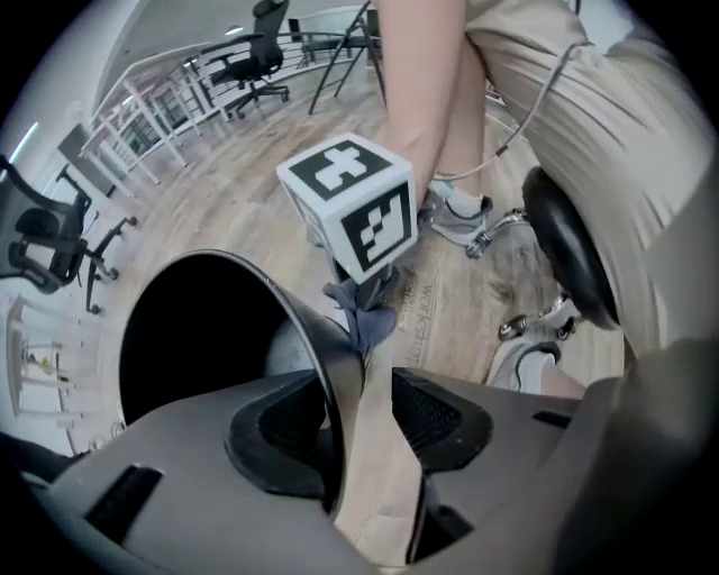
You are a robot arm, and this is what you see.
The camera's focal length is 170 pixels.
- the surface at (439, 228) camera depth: 36cm
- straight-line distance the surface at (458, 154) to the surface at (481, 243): 20cm
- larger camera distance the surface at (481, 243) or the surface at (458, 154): The surface at (481, 243)
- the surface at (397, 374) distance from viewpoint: 9cm
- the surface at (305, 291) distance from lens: 35cm
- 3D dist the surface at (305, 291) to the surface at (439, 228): 34cm
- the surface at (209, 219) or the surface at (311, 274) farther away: The surface at (209, 219)
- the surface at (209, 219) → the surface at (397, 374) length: 72cm
